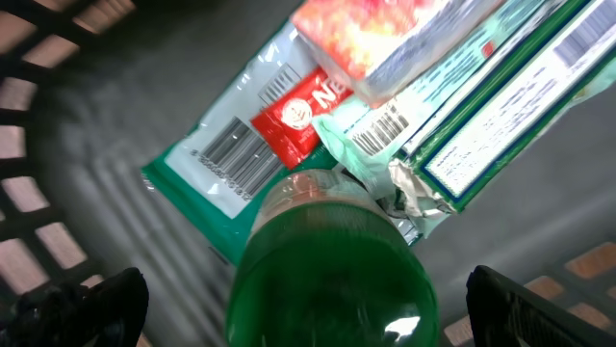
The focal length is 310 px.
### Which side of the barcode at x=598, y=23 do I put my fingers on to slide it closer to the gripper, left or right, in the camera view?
Right.

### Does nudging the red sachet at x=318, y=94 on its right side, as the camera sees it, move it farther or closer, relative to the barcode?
Farther.

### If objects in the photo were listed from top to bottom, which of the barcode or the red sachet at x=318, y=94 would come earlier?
The barcode.

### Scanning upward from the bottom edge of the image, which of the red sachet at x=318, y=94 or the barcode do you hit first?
The red sachet.

